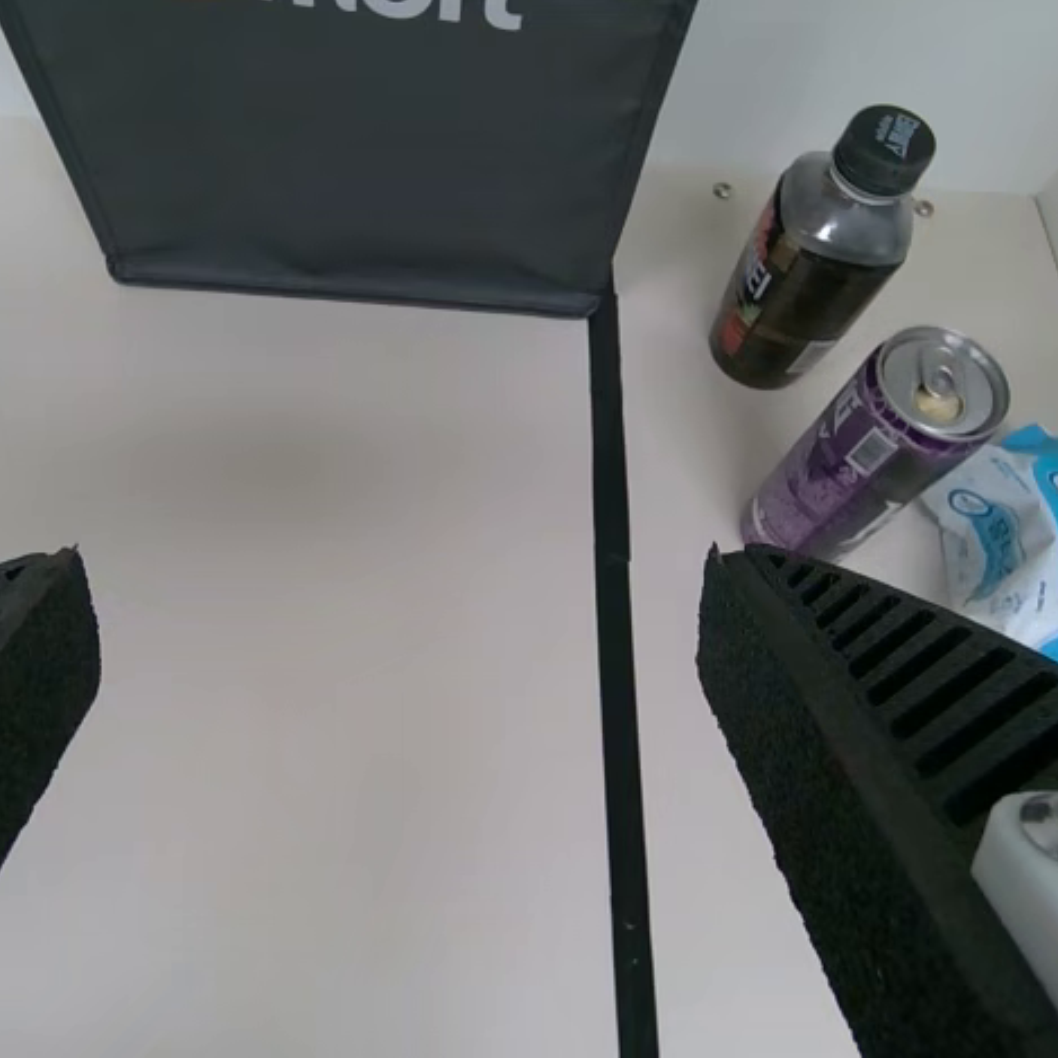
Of the bottle and the purple can, the one with the larger depth is the bottle.
For the bottle, the width is 7.1cm.
Measured from the camera, the blue-white packet is 41.5cm away.
Taking depth into account, the purple can near (874, 447) and the blue-white packet near (1050, 558) are 12.8cm apart.
Along its longest axis, the bottle measures 16.7cm.
